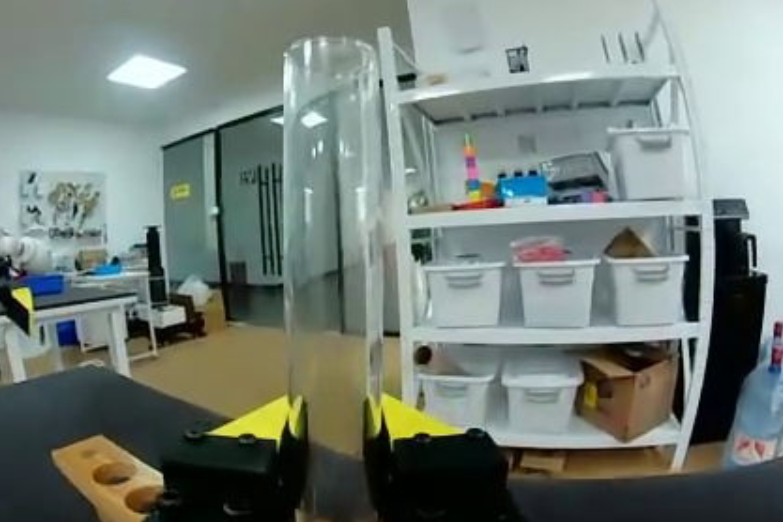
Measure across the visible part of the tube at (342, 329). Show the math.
Physical size ≈ 2.4 cm
Edges: (288, 329), (382, 329)
Apparent size = 382 − 288 = 94 px
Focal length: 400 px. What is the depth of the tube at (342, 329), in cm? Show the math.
Depth = focal length × physical size / apparent size = 400 × 2.4 / 94 = 10.2 cm
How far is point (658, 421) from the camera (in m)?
1.059
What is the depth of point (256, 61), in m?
3.661
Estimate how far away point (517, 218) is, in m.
1.247
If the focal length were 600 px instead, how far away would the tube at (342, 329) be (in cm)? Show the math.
Depth = focal length × physical size / apparent size = 600 × 2.4 / 94 = 15.3 cm
